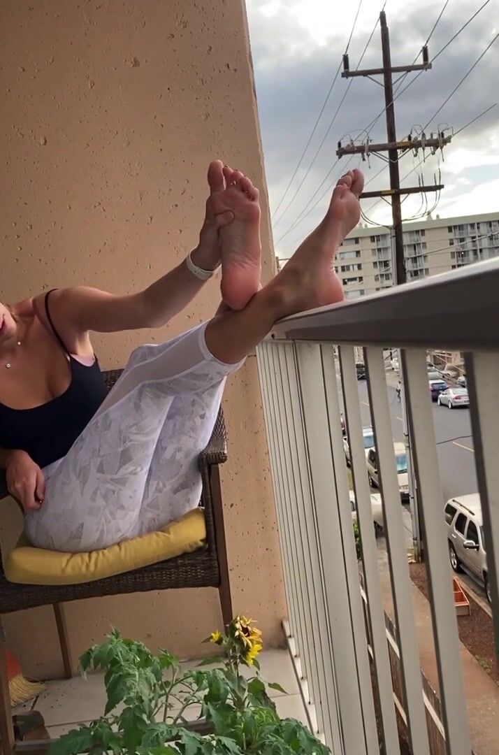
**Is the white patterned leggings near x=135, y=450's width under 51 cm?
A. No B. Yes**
B.

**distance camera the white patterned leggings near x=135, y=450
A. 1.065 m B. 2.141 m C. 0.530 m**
B.

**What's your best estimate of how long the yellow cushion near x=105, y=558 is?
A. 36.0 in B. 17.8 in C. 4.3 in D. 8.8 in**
B.

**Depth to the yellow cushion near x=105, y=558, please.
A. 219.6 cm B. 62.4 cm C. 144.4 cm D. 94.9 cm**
A.

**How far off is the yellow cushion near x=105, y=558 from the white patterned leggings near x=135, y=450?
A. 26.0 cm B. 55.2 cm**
A.

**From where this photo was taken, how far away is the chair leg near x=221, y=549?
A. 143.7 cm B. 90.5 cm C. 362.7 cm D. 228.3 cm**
D.

